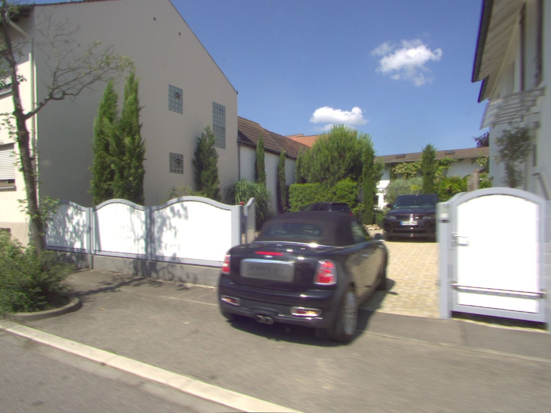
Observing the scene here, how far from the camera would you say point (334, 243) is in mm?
4173

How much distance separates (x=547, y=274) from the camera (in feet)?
13.3

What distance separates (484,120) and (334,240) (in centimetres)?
670

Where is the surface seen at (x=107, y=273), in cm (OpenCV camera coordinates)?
(-375, 143, 729)

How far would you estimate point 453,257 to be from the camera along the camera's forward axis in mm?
4499

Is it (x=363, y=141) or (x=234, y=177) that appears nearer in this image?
(x=234, y=177)

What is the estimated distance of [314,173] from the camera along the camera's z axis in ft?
66.5

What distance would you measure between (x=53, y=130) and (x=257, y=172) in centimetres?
1041

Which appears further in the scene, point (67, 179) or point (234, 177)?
point (234, 177)

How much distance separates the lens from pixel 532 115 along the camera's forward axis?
26.8 ft

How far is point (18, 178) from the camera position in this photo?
31.1 ft

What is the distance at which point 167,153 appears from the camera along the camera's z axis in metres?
13.1

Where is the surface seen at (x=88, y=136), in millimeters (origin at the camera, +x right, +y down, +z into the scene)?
(-5849, -2106, 10285)

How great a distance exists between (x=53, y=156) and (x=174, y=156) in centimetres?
490

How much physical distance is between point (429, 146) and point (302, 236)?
15.6 meters

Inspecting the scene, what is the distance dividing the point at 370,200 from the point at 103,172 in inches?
551

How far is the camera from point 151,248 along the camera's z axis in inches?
275

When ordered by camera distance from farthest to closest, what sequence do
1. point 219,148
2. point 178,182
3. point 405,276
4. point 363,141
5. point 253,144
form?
point 363,141 > point 253,144 > point 219,148 > point 178,182 > point 405,276

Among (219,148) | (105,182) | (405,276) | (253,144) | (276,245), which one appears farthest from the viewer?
(253,144)

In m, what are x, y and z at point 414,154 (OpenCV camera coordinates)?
(12.77, -4.63, 32.10)

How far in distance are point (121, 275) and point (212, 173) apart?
7739 millimetres

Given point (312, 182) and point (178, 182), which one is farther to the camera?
point (312, 182)

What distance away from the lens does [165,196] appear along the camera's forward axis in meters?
13.0
